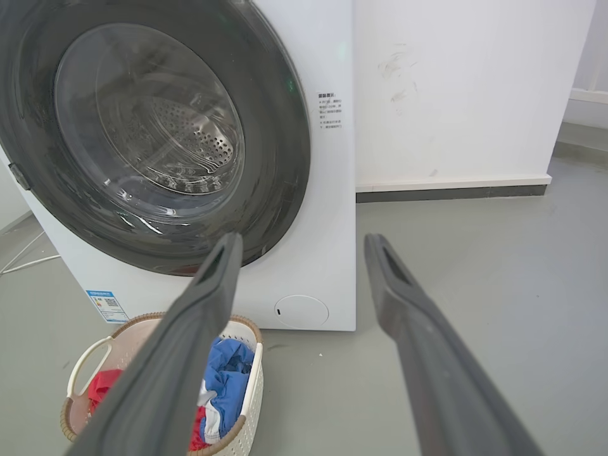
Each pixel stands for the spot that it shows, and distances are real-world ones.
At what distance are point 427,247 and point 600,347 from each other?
43.3 cm

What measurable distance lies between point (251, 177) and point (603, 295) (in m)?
0.859

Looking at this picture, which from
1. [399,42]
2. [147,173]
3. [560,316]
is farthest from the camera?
[399,42]

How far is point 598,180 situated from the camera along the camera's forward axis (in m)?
1.141

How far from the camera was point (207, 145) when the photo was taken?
1.687ft

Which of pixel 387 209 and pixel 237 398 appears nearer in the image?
pixel 237 398

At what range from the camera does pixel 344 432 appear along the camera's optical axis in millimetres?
550

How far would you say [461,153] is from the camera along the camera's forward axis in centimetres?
103.9

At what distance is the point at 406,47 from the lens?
880 millimetres

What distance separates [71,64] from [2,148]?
0.200 meters

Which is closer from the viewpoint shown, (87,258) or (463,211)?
(87,258)

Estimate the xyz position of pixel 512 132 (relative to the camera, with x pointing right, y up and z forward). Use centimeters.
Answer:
(65.7, 30.3, 99.0)

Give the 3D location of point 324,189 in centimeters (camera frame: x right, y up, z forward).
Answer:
(3.0, 6.0, 48.7)

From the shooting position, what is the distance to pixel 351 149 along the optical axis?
44.4cm

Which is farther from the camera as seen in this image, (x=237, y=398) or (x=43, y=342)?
(x=43, y=342)

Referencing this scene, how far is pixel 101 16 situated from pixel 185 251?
354 mm

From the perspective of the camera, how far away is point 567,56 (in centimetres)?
86.0

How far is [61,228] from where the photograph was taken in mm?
592

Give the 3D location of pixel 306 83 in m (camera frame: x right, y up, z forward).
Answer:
(0.002, 0.185, 0.401)

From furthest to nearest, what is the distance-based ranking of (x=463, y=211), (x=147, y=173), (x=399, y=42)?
(x=463, y=211)
(x=399, y=42)
(x=147, y=173)

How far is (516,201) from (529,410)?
2.478ft

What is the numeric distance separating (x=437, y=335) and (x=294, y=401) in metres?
0.618

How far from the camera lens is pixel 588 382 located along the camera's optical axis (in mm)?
574
